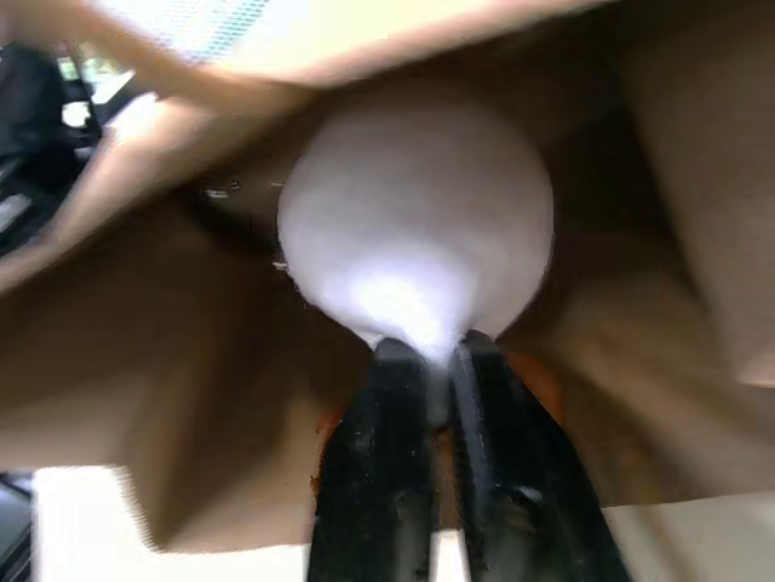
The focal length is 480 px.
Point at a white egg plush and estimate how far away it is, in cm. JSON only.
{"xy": [415, 224], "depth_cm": 8.1}
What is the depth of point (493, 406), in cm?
6.8
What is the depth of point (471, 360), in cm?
7.4
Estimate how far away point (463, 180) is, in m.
0.085
